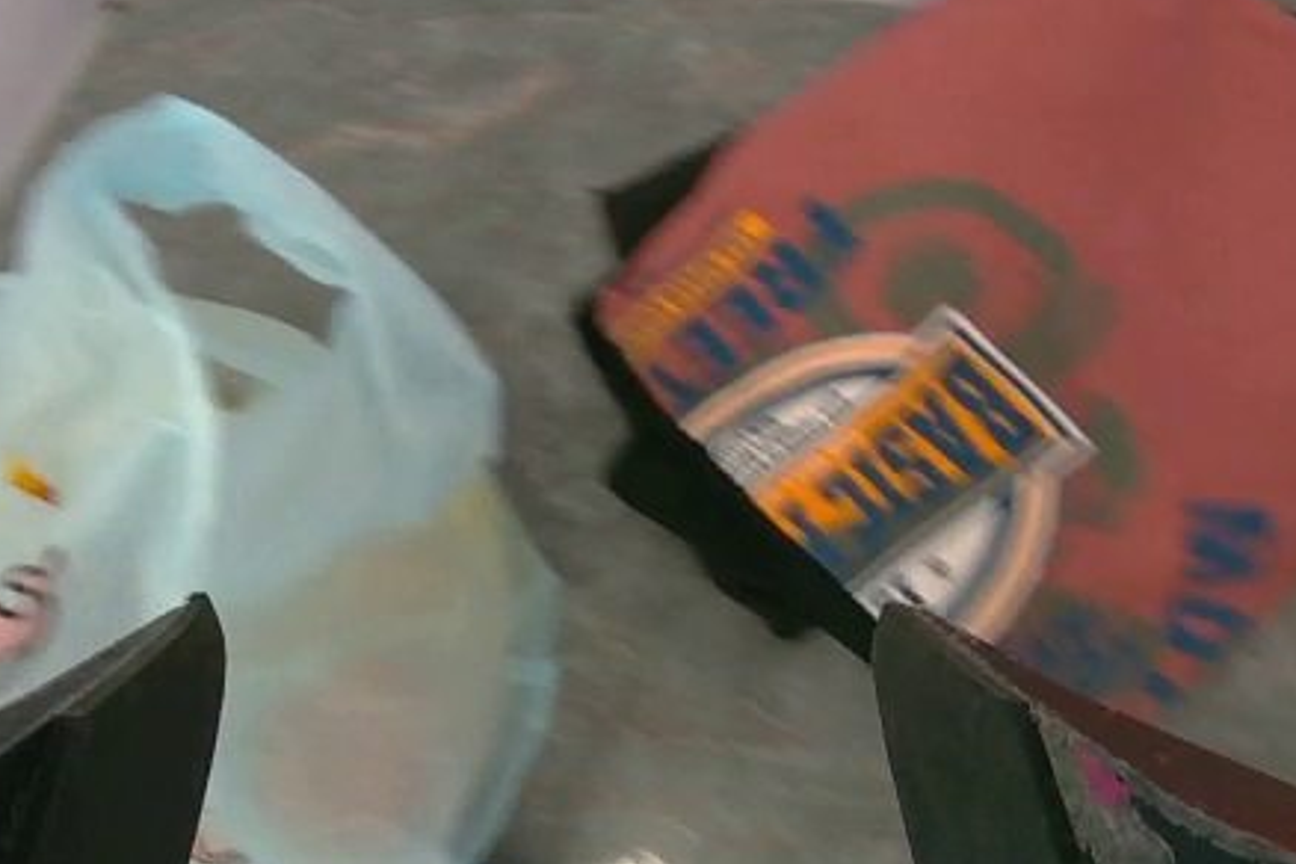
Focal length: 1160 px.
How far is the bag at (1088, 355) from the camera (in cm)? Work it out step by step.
Real size ≈ 23.7 cm
Edges: (844, 63), (1288, 594)
Size in the image = √((1288 - 844)² + (594 - 63)²) = 692 px
Distance = focal length · real size / size in the image = 1160 · 23.7 / 692 = 39.7 cm
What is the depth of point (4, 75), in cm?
77.9
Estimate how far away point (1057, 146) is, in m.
0.397
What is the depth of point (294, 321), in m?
0.590
